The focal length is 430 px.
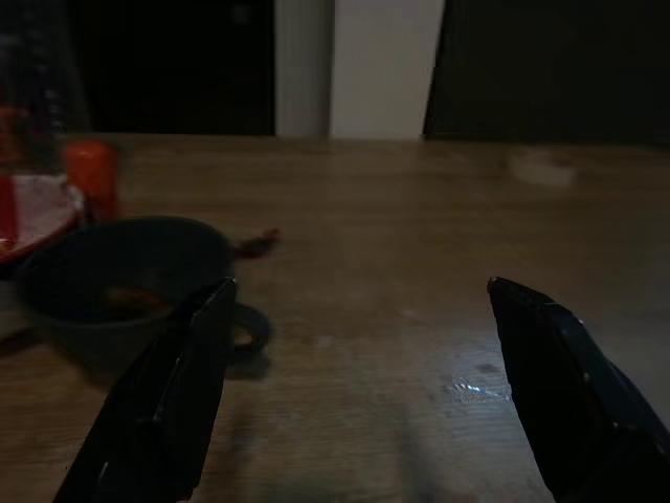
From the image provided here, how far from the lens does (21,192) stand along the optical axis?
28.5cm

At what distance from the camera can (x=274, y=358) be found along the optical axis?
25.4 cm

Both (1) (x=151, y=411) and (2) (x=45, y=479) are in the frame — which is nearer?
(1) (x=151, y=411)

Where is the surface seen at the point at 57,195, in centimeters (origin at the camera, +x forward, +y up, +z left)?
(28.3, 3.5, 18.9)

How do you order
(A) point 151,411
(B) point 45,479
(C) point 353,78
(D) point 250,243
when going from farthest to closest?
1. (C) point 353,78
2. (D) point 250,243
3. (B) point 45,479
4. (A) point 151,411

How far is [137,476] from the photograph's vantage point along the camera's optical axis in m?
0.064

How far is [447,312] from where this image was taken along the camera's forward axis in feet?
1.000

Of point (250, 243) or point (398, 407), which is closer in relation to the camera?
point (398, 407)

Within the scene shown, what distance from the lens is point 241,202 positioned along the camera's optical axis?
44.7 cm

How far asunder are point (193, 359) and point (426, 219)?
38.1 cm

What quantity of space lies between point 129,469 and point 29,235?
0.263 meters

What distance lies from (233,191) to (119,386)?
42.1 cm

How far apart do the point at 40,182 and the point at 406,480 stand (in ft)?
0.973

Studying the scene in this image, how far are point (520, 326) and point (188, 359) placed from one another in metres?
0.067

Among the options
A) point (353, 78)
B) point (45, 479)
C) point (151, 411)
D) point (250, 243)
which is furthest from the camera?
point (353, 78)

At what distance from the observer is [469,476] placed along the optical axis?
19.5 centimetres

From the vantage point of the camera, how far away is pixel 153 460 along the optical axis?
67mm

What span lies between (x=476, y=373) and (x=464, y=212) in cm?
24.0

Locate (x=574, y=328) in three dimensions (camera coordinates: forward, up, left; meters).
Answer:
(0.078, -0.015, -0.043)

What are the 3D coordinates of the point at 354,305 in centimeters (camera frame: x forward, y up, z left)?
(30.6, -4.2, -1.0)

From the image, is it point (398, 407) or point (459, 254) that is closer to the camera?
point (398, 407)

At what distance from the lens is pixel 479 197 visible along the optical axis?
49.8cm

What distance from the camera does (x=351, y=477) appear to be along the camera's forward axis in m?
0.192
